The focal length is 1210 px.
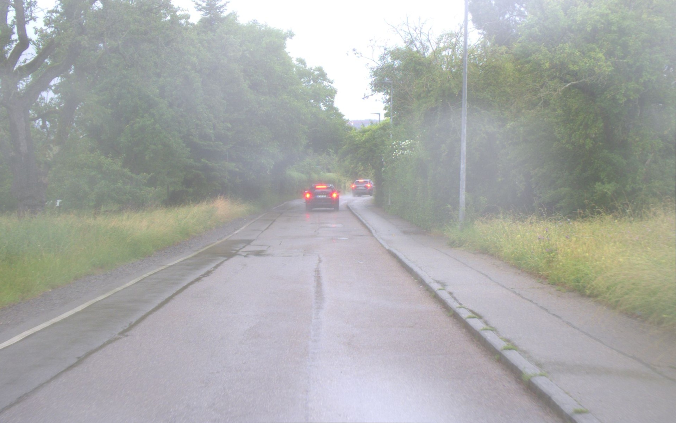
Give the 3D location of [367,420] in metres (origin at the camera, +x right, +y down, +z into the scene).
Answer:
(0.22, 1.44, 8.21)

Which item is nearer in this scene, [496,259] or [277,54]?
[496,259]

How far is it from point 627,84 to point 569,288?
10.7 meters

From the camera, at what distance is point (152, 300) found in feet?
55.0

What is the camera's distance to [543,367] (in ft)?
31.8

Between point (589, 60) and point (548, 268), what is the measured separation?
25.8 feet

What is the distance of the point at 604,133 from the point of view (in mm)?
27018

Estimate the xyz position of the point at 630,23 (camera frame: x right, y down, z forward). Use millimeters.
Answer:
(6201, -3837, 25391)

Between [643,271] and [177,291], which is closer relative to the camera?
[643,271]

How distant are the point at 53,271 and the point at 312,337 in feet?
26.5

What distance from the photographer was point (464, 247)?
86.7 feet

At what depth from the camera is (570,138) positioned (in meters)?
27.9

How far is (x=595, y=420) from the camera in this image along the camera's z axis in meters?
7.56

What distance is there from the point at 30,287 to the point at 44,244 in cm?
418

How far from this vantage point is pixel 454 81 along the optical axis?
116 feet

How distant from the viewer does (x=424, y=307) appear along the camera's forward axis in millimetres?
15740

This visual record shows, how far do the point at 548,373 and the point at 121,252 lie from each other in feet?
55.2

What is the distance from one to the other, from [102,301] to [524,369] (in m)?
8.55

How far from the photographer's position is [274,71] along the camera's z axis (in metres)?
63.8

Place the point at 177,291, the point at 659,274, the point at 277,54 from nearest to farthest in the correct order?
1. the point at 659,274
2. the point at 177,291
3. the point at 277,54

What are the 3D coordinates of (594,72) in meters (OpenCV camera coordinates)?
(5.48, -2.83, 25.55)

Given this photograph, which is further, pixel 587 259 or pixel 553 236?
pixel 553 236

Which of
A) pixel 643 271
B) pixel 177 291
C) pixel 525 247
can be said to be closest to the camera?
pixel 643 271
